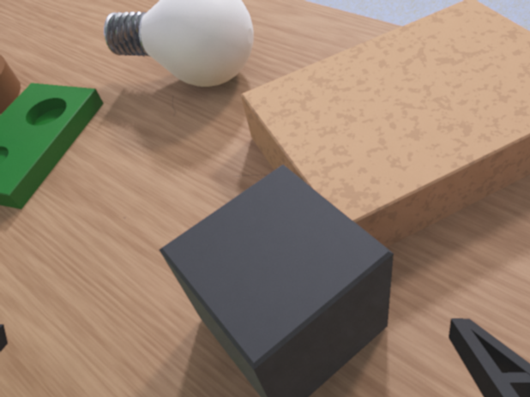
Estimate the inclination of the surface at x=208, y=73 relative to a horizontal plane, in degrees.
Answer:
75
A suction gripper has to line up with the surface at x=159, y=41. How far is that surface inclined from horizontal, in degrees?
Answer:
70
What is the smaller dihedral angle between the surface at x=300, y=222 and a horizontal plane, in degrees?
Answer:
0
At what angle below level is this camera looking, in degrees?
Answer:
49
